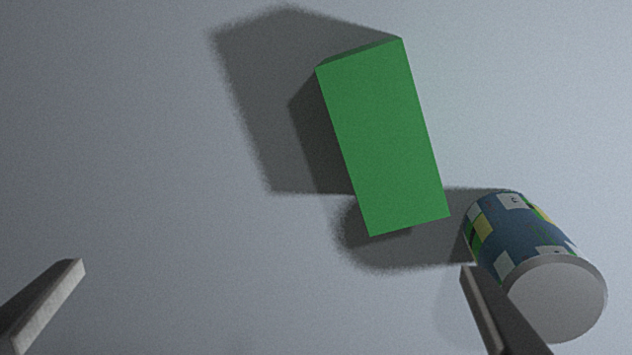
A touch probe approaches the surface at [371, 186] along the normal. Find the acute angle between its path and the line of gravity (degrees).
0
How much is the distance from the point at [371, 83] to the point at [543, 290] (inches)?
7
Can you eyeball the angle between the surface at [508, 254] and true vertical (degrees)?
0
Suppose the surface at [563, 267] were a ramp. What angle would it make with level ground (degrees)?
2
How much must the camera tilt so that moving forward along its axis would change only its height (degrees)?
19
